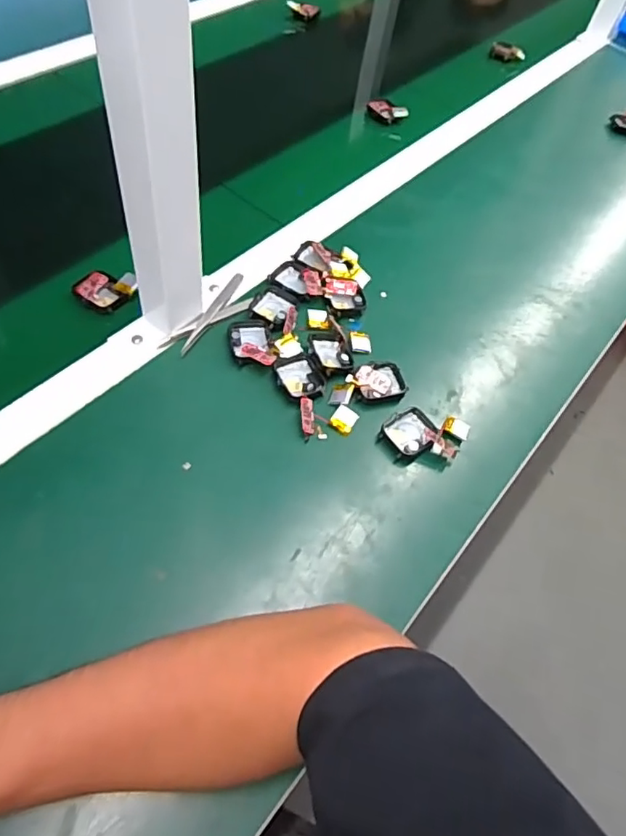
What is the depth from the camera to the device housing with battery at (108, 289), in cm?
52.8
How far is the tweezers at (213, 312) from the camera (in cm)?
52.8
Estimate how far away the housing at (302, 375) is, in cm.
49.6
